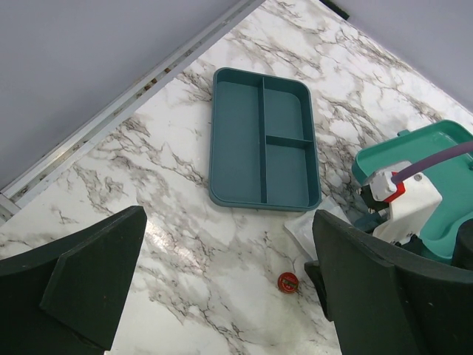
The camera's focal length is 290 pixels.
> check: width of the cap < 60 millimetres?
yes
> Range to the tray?
Close to 418 millimetres.
